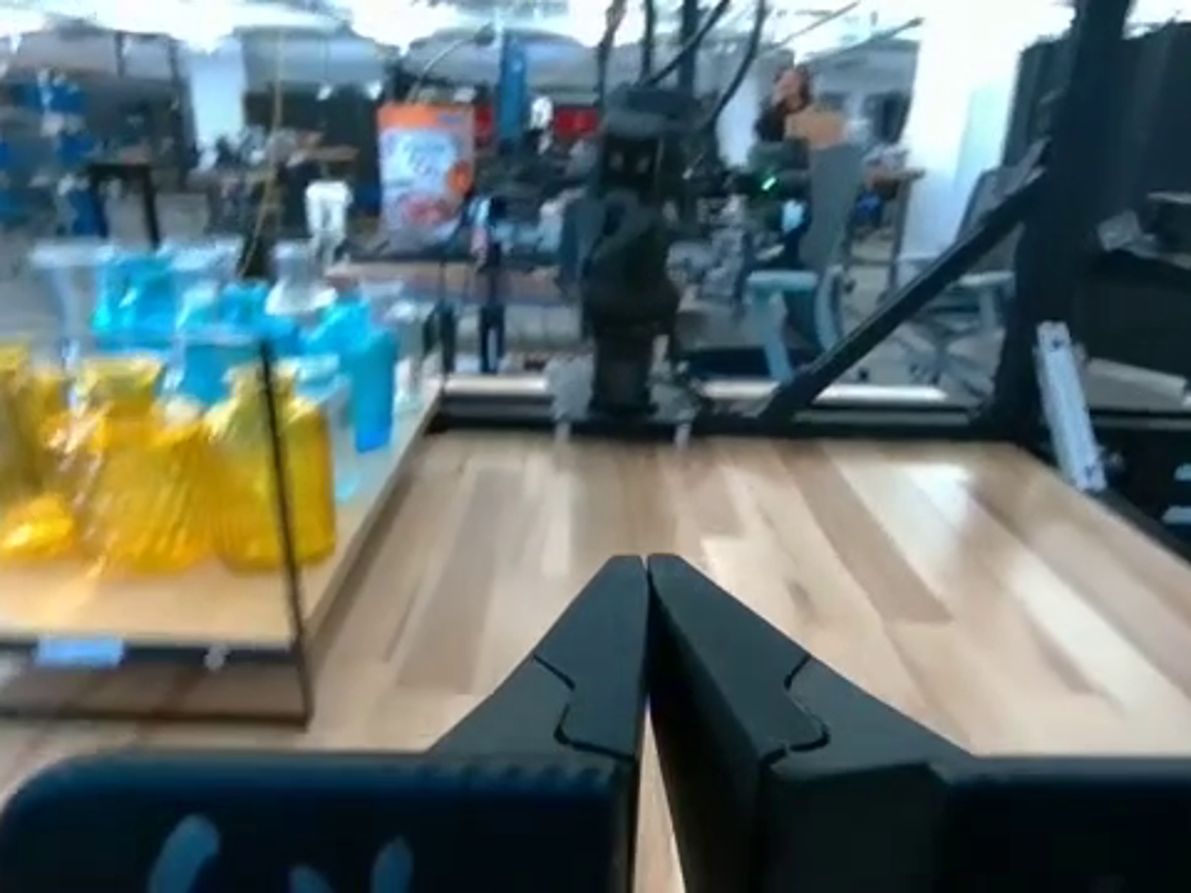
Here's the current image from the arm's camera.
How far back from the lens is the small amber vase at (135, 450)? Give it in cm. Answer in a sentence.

The small amber vase at (135, 450) has a depth from the camera of 38.6 cm.

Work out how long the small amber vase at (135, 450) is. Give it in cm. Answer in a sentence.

In the real world, the longest dimension of the small amber vase at (135, 450) is about 10.6 cm.

